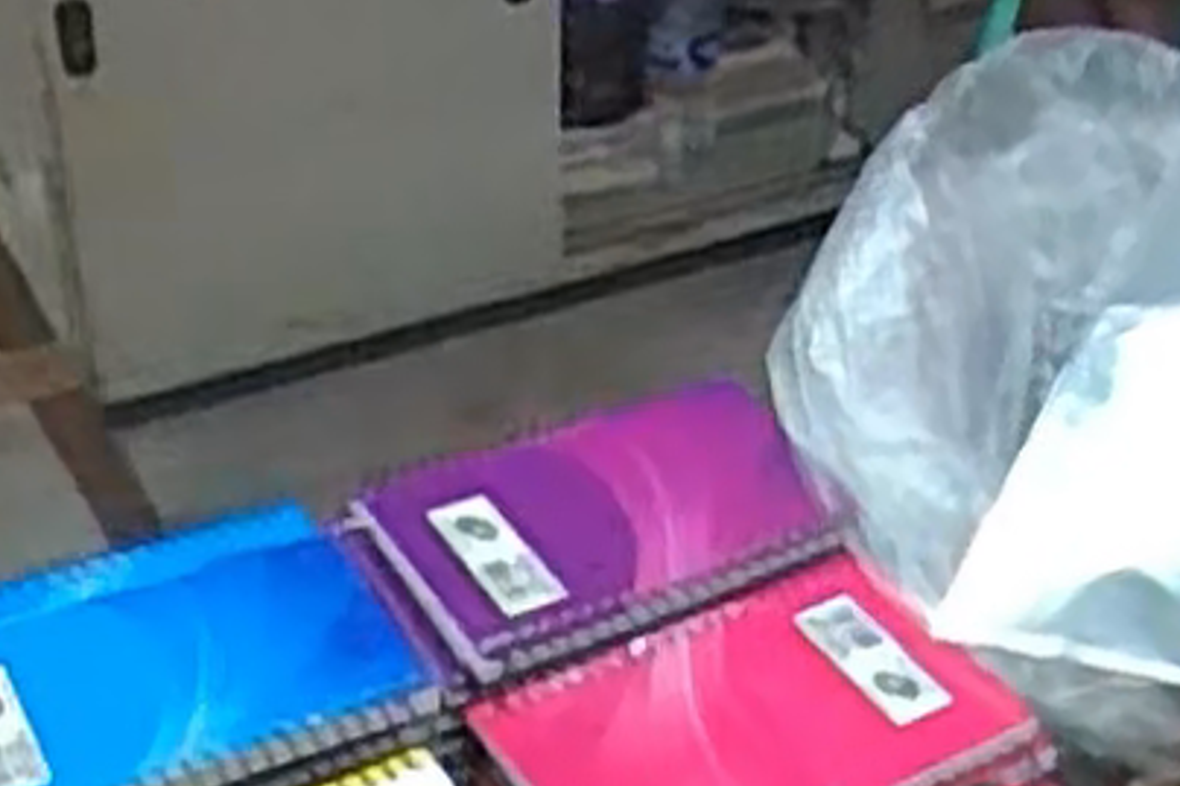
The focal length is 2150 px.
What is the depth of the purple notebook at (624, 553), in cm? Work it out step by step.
Opposite edges: (409, 601), (792, 451)
Real size ≈ 12.2 cm
Apparent size = √((792 - 409)² + (601 - 451)²) = 411 px
Depth = focal length × real size / apparent size = 2150 × 12.2 / 411 = 63.8 cm
